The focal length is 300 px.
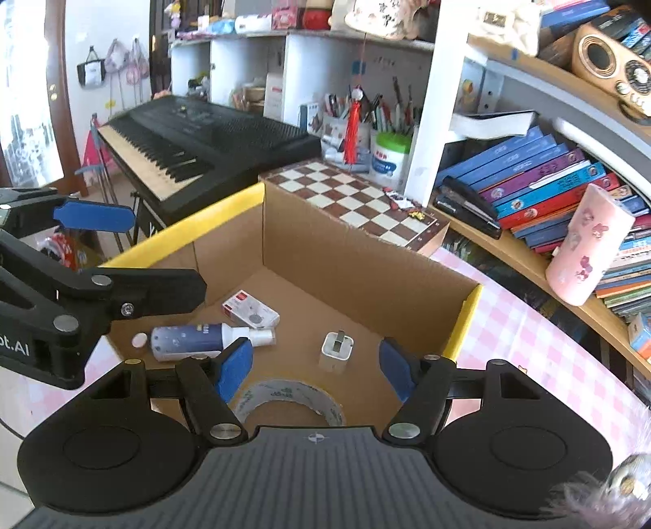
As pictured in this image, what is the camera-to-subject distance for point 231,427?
57 millimetres

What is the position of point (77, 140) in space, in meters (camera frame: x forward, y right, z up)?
(1.633, -1.802, 0.991)

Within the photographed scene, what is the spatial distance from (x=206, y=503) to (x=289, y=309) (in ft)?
0.978

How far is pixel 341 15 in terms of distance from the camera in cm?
33.7

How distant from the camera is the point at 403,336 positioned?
0.290 meters

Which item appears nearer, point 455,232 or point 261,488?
point 261,488

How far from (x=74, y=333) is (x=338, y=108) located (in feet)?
2.482

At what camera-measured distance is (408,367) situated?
0.095 m

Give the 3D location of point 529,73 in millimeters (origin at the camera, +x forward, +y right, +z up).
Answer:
(300, 329, 299)

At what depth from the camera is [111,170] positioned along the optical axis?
1.943 m

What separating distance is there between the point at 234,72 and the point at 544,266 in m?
1.056

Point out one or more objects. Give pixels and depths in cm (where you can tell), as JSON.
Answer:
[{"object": "pink cup", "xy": [586, 252]}, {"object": "spray bottle", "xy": [203, 339], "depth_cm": 25.5}, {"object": "chessboard", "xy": [358, 200], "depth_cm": 44.6}, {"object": "black keyboard", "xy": [195, 138], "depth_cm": 63.3}, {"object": "white charger plug", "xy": [337, 349], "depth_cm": 26.6}]

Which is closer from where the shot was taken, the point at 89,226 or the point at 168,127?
the point at 89,226

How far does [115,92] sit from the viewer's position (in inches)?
63.99

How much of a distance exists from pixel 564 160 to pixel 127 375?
0.535 metres

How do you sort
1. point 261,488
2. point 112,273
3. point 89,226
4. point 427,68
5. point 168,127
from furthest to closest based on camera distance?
point 168,127 > point 427,68 > point 89,226 > point 112,273 > point 261,488

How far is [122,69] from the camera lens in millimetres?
1545

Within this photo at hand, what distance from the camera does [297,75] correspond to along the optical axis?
0.635m
